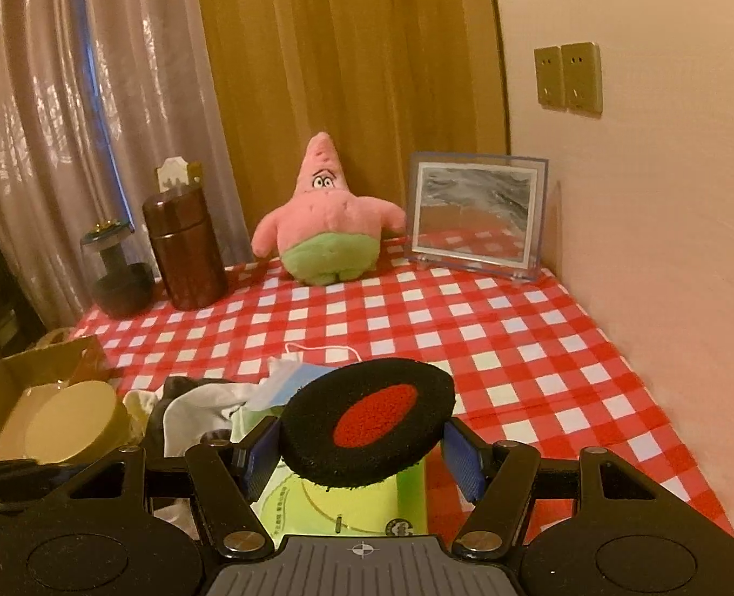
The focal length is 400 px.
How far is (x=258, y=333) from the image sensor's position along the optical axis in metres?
0.539

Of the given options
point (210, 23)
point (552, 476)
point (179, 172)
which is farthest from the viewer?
point (179, 172)

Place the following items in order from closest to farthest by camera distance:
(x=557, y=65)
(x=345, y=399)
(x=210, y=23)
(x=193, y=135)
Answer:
(x=345, y=399), (x=557, y=65), (x=210, y=23), (x=193, y=135)

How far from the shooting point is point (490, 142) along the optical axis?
67.6 centimetres

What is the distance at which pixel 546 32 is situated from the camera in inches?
16.72

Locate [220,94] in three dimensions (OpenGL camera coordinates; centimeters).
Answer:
(-25.4, 36.3, -61.4)

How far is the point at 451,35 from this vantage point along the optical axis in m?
0.579

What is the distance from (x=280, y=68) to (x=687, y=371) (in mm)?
708

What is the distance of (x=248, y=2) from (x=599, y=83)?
1.828ft

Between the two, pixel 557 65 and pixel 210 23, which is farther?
pixel 210 23

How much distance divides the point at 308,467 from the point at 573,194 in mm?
506

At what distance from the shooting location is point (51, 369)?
0.475 metres

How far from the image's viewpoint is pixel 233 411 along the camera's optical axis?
31.3 cm

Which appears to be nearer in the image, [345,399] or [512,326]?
[345,399]

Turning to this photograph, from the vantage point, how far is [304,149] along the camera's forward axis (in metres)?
0.673

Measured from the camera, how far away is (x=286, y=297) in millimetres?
617

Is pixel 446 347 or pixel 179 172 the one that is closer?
pixel 446 347

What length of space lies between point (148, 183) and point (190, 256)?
3.847 ft

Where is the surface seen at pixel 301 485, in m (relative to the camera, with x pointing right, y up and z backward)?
(-0.039, -0.111, -0.220)

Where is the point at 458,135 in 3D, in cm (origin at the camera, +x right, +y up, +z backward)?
(16.2, 29.2, -67.0)

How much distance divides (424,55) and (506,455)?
0.685 metres

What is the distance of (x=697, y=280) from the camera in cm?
26.1

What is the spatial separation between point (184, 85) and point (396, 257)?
49.43 inches
